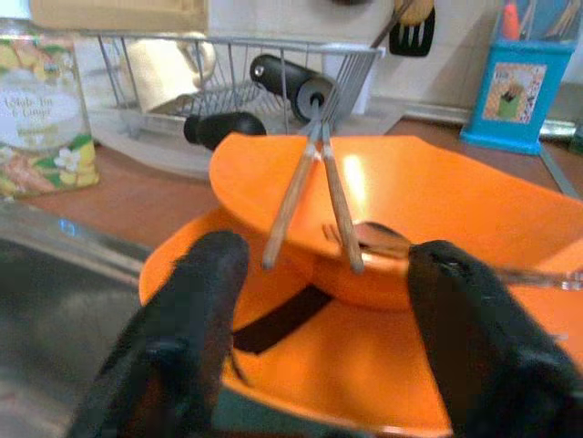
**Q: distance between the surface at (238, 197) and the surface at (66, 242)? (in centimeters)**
15.3 cm

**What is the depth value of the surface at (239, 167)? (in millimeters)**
214 mm

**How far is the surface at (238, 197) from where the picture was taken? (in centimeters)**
16.3 cm

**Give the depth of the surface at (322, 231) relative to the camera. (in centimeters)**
24.8 cm

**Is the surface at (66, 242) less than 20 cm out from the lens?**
no

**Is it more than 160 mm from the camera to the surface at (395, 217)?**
yes

